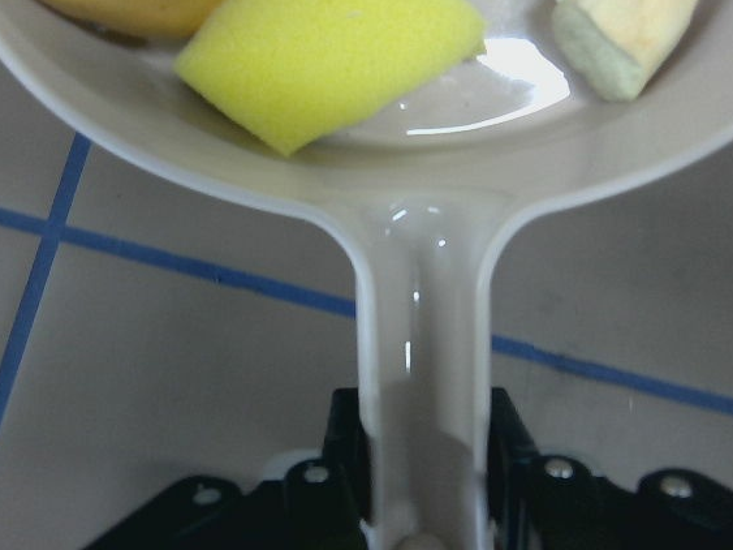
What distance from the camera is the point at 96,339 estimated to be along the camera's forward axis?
330mm

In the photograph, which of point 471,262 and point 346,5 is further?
point 346,5

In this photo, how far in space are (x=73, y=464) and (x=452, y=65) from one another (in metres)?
0.280

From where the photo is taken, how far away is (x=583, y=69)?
0.177m

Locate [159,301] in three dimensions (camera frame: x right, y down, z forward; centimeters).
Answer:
(-11.3, 1.5, 33.3)

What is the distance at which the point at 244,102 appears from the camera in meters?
0.176

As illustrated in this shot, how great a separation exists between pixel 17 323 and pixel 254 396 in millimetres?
132

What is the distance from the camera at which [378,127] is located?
0.188 meters

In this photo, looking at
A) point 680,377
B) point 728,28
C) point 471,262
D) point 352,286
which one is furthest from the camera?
point 680,377

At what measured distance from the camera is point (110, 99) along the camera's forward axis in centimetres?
15.3

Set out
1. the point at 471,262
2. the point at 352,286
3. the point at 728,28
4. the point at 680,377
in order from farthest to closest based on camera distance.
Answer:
the point at 680,377 → the point at 352,286 → the point at 728,28 → the point at 471,262

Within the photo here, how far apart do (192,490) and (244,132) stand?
0.114 metres

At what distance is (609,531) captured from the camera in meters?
0.091

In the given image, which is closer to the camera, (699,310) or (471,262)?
(471,262)

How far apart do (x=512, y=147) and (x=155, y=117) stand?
0.326 feet

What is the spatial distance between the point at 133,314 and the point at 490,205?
24.8cm

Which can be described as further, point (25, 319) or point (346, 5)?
point (25, 319)

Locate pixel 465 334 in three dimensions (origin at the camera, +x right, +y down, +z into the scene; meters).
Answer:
(0.022, 0.013, 0.137)

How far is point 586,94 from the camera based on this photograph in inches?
7.18

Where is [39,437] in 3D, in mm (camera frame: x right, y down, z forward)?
(-172, 85, 323)

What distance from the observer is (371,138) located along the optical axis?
0.613 feet

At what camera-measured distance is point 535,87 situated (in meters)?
0.184

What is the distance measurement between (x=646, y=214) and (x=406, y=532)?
0.927ft
